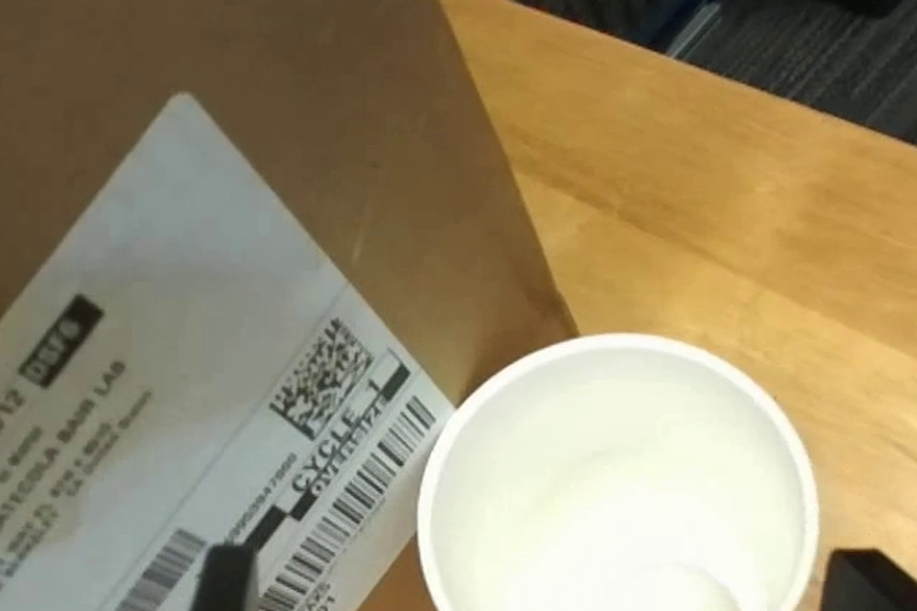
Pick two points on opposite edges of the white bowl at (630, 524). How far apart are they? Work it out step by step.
Physical span ≈ 8.7 cm
Edges: (418, 524), (818, 524)
Span in the image = 818 − 418 = 400 px
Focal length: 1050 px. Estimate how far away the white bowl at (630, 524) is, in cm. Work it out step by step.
Distance = focal length × physical span ÷ span in the image = 1050 × 8.7 ÷ 400 = 22.8 cm
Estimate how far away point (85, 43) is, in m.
0.14
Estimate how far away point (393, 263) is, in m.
0.21
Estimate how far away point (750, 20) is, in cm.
140.4
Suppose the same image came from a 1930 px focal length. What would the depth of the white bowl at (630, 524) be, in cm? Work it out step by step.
Distance = focal length × physical span ÷ span in the image = 1930 × 8.7 ÷ 400 = 42.0 cm
